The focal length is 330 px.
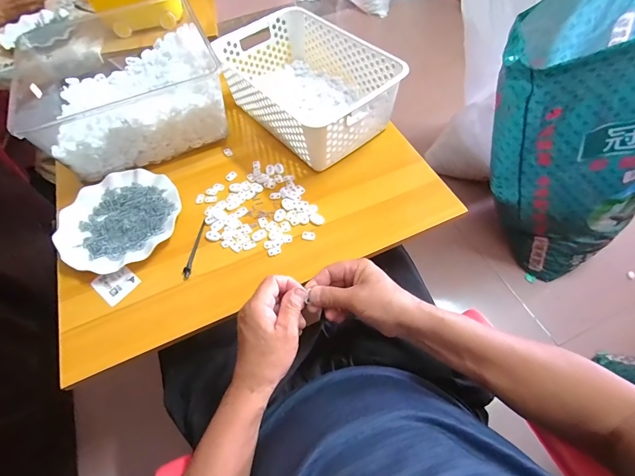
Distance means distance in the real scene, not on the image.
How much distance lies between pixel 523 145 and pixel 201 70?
2.258 ft

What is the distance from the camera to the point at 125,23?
82.1 cm

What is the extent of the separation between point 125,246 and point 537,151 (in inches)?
33.38

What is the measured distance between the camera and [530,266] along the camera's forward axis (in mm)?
964

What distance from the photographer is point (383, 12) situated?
69.11 inches

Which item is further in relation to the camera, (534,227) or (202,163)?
(534,227)

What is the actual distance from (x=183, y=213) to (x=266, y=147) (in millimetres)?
189

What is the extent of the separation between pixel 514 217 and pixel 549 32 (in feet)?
1.425

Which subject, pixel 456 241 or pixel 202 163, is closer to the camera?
pixel 202 163

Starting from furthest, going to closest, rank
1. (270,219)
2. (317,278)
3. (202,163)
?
(202,163), (270,219), (317,278)

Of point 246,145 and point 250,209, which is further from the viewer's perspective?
point 246,145

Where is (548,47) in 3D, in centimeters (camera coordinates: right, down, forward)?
(51.0, -42.1, 73.7)

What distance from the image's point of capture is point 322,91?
2.050 feet

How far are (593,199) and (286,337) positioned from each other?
0.829m

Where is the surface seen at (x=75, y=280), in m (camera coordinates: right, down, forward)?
(-0.353, 0.061, 0.488)

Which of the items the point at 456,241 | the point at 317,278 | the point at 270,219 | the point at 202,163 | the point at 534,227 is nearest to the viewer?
the point at 317,278

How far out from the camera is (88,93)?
646 millimetres

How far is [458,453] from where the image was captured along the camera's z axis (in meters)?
0.277

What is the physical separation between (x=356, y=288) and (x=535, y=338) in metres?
0.799

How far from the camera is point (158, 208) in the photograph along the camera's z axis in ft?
1.739

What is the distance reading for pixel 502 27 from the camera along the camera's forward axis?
2.767ft

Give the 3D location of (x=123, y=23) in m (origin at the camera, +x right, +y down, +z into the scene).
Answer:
(-0.474, -0.526, 0.819)

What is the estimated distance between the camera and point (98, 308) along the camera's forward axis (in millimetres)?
456
